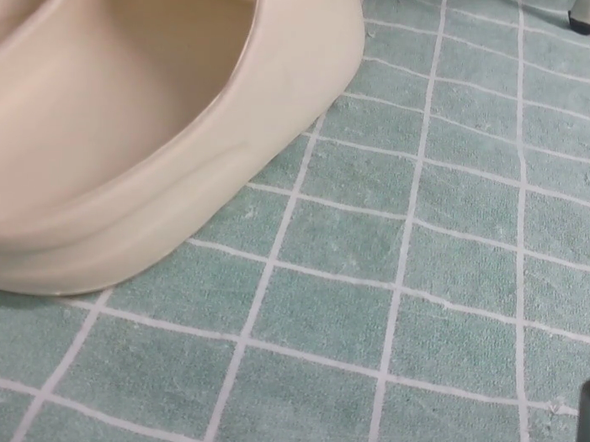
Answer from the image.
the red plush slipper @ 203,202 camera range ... red plush slipper not found
cream slipper in view ... yes
